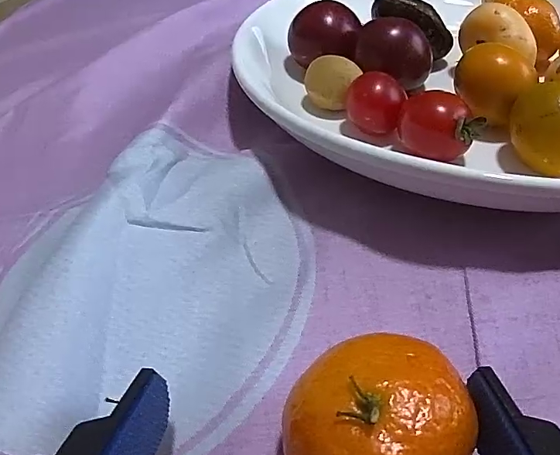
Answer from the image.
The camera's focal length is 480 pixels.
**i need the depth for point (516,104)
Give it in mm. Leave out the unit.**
168

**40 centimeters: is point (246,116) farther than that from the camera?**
no

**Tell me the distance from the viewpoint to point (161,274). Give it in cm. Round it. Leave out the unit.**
17

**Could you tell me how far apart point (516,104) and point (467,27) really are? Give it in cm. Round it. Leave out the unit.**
7

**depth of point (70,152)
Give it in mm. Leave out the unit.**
244

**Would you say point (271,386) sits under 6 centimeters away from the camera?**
no

